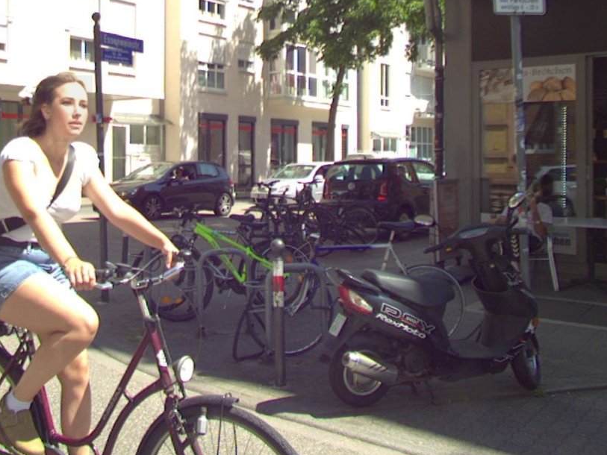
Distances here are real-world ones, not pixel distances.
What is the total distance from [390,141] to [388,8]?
15.6 m

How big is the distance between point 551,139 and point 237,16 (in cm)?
3904

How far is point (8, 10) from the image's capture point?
18.2m

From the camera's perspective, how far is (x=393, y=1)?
26.3 metres

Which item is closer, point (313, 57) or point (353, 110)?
point (313, 57)

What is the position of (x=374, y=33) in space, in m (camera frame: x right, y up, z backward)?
(2.45, 6.69, -26.49)

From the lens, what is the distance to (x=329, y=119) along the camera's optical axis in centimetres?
3635

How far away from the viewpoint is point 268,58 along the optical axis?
2870 cm

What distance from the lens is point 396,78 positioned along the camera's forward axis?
41.2 metres

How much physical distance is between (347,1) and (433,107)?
17.9 meters

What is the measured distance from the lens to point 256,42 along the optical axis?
31.0 metres

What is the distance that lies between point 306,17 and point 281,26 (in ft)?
17.3

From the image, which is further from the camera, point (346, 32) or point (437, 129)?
point (437, 129)

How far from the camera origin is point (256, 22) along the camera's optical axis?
101 feet

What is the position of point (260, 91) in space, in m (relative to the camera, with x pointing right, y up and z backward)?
(-1.82, 5.63, -31.47)

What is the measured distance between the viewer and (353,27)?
97.2ft

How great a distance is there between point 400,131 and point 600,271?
33.7 m

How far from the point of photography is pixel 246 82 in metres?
30.5

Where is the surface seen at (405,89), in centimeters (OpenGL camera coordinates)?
(548, 743, -4206)

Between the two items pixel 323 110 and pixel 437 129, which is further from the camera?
pixel 437 129

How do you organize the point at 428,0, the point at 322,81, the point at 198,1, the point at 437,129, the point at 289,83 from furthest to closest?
1. the point at 437,129
2. the point at 322,81
3. the point at 289,83
4. the point at 198,1
5. the point at 428,0

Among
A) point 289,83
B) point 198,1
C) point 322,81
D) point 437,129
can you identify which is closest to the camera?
point 198,1

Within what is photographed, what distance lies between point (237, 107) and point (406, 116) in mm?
14677
